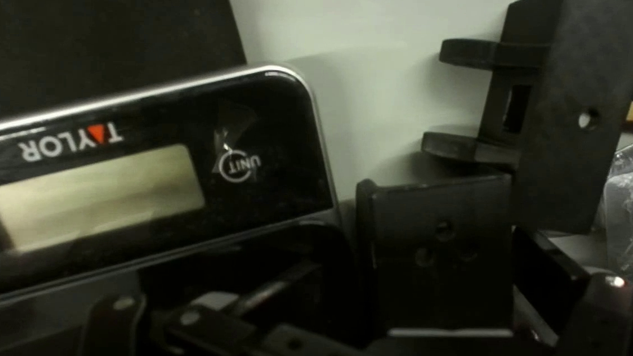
> Tell me if point 260,131 is nearer to the camera than 20 cm. (Y/N)
Y
> Does the photo show a black two-pronged bracket? (Y/N)
Y
> Point 426,328 is how far from the camera? Tell me briefly.
Roughly 12.9 cm.
